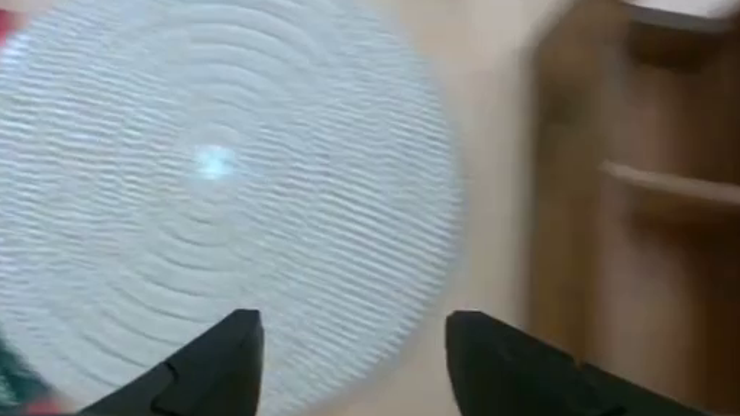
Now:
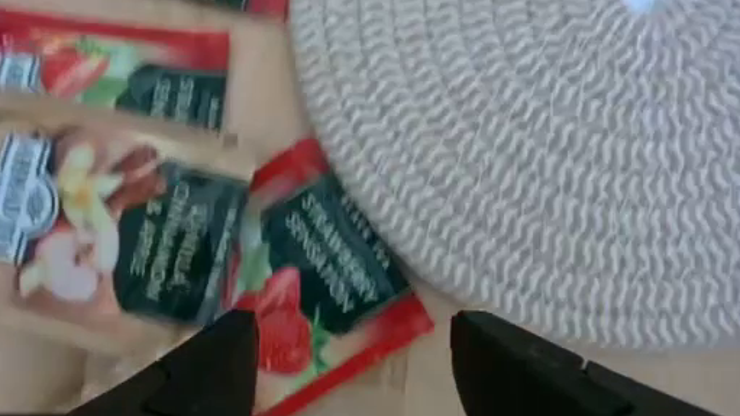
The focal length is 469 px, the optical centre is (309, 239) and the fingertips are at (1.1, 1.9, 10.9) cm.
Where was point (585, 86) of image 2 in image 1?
[175, 233]
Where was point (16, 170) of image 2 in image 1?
out of view
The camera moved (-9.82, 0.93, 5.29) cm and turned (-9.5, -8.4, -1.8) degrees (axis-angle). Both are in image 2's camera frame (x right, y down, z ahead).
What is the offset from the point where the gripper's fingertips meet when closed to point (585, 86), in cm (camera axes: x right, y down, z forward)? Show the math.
Same point in image 1: (175, 233)
Lens distortion: small
Corrected for the turn = (175, 233) rotated by (9.5, 8.4, 1.8) degrees = (247, 152)
Parallax in x = 247 - 585 = -338 px
Pixels from centre = 247 - 309 = -62 px
Depth = (focal length × move right - pixels from centre × move ahead) / parallax = (469 × (-9.82) - (-62) × 5.29) / (-338) = (-4605.58 - (-327.98)) / (-338) = -4277.6 / (-338) = 12.7 cm
Right of the camera = (x - centre x) × depth / focal length = (585 - 309) × 12.7 / 469 = 7.5 cm
Down from the camera = (y - centre y) × depth / focal length = (86 - 239) × 12.7 / 469 = -4.1 cm
From the fingertips = (right, down, depth) - fingertips = (7.5, -4.1, 12.7) - (1.1, 1.9, 10.9) = (6.4, -6.0, 1.8) cm
Would closing now pinch that exact spot? no
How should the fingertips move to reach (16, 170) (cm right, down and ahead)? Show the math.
Same point in image 1: out of view, so can't triangulate
Depth ≈ 12.4 cm
Right of the camera = (x - centre x) × depth / focal length = (16 - 309) × 12.4 / 469 = -7.7 cm
Down from the camera = (y - centre y) × depth / focal length = (170 - 239) × 12.4 / 469 = -1.8 cm
From the fingertips = (right, down, depth) - fingertips = (-7.7, -1.8, 12.4) - (1.1, 1.9, 10.9) = (-8.8, -3.7, 1.5) cm
Would closing now pinch that exact spot? no
